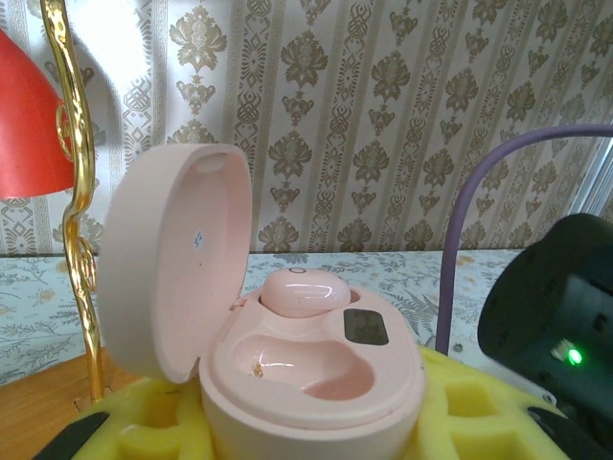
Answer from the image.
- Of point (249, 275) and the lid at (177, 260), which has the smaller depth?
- the lid at (177, 260)
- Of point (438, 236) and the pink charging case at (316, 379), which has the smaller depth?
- the pink charging case at (316, 379)
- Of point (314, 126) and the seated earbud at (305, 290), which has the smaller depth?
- the seated earbud at (305, 290)
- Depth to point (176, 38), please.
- Close to 45.3 cm.
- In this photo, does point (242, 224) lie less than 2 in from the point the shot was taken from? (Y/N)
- N.
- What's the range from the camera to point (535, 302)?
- It's 14.2 cm away.
